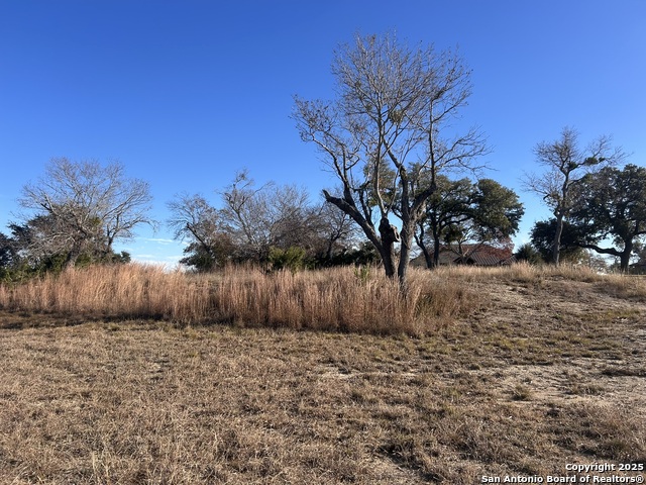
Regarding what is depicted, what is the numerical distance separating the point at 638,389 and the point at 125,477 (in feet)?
16.3

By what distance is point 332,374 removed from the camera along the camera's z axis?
4.80 meters

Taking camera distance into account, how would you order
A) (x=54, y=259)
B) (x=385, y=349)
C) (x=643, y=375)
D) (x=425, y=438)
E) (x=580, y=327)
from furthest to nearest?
(x=54, y=259) > (x=580, y=327) > (x=385, y=349) > (x=643, y=375) > (x=425, y=438)

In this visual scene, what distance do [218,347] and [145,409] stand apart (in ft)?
9.20

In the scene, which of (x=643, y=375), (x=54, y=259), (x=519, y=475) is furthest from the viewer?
(x=54, y=259)

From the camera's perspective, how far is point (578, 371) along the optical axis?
195 inches

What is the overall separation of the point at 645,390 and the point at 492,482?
303cm

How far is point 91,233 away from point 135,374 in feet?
73.2

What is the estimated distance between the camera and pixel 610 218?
30547mm

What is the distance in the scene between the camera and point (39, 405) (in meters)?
3.54

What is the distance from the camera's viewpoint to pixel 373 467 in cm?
254

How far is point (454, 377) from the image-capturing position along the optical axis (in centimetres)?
463

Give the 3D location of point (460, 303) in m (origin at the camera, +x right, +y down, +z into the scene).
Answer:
(3.38, 1.50, 9.45)

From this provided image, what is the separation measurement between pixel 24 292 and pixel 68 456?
10.4m

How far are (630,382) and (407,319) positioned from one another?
3.67 m

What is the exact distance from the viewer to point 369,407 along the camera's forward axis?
3576 mm

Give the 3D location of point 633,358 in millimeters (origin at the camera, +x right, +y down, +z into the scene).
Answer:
(4467, 1663, 5543)

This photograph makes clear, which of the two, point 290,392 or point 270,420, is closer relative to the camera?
point 270,420

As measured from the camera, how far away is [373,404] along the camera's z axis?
3.66 m

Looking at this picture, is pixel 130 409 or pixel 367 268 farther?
pixel 367 268

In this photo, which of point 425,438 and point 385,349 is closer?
point 425,438

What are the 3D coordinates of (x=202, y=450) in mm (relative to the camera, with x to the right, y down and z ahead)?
(-831, 1430, 2654)

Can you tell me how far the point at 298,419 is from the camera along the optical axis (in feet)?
10.8
